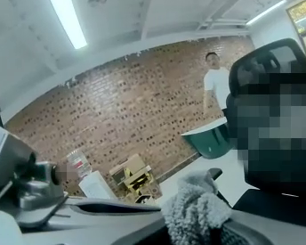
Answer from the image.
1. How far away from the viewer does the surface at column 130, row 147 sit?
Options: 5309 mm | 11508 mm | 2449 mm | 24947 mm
2449 mm
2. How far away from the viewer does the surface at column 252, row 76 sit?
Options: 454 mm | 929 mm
454 mm
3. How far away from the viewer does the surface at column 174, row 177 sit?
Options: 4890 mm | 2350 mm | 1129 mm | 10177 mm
2350 mm
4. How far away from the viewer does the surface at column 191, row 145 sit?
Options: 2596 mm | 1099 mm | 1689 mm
2596 mm
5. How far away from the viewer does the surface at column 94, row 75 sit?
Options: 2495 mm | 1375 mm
2495 mm
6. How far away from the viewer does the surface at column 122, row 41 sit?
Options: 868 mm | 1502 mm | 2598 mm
2598 mm
